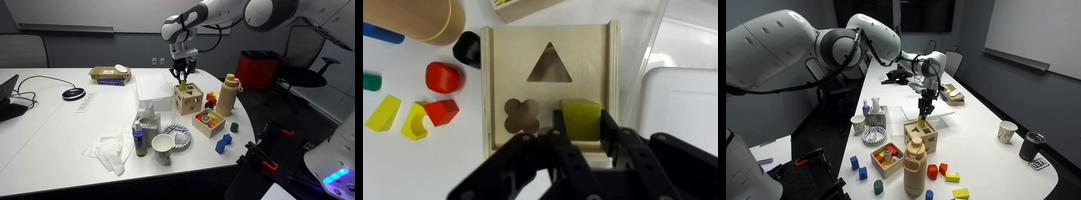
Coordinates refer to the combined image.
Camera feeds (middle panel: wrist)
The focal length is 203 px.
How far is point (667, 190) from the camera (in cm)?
7.4
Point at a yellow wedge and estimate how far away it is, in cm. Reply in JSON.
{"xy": [383, 114], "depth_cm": 36.7}
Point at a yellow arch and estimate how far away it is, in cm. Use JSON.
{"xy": [411, 119], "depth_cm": 34.5}
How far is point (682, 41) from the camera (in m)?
0.32
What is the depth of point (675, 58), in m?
0.33
